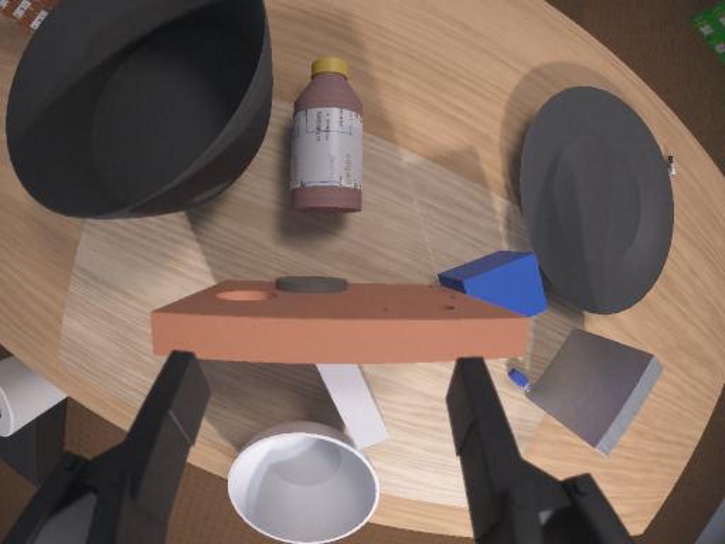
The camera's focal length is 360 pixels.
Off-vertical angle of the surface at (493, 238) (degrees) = 90
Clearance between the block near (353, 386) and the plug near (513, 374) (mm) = 136
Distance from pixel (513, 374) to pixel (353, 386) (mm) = 179
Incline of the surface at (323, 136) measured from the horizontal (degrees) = 7
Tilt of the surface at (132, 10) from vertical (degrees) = 6
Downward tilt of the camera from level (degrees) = 82
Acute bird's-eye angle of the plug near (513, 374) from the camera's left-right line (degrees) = 40
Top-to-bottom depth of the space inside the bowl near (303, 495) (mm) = 57
